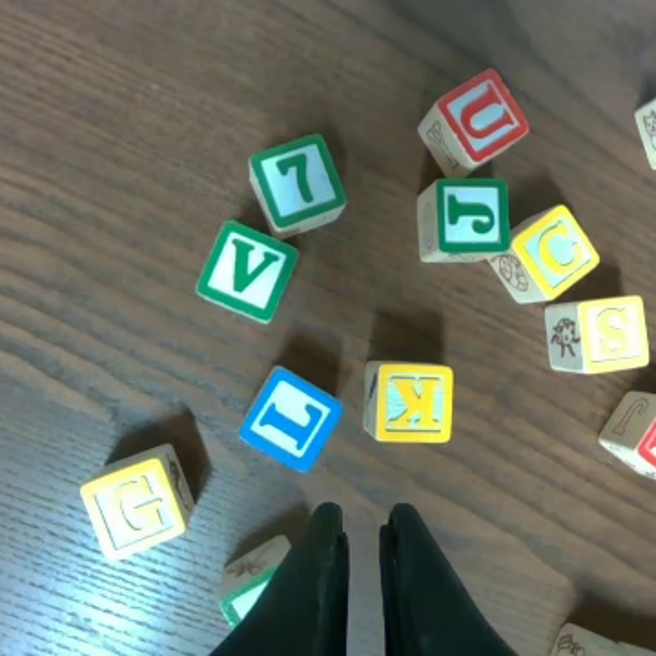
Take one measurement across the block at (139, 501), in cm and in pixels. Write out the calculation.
Actual size: about 3.3 cm
Edges: (123, 459), (155, 544)
Size in pixels = sqrt((155 - 123)^2 + (544 - 459)^2) = 91 px
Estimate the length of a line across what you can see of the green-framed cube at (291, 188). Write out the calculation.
Actual size: about 3.1 cm
Edges: (259, 200), (336, 173)
Size in pixels = sqrt((336 - 259)^2 + (200 - 173)^2) = 82 px
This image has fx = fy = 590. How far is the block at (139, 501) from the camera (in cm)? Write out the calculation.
Depth = focal length * actual size / size in pixels = 590 * 3.3 / 91 = 21.4 cm
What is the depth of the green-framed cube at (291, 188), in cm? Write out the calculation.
Depth = focal length * actual size / size in pixels = 590 * 3.1 / 82 = 22.3 cm
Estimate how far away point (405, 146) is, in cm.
26.2
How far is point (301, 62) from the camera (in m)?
0.255
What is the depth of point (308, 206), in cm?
22.5
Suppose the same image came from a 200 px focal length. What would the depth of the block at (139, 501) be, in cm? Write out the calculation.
Depth = focal length * actual size / size in pixels = 200 * 3.3 / 91 = 7.3 cm
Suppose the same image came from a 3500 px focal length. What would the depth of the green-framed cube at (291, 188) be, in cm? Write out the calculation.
Depth = focal length * actual size / size in pixels = 3500 * 3.1 / 82 = 132.3 cm
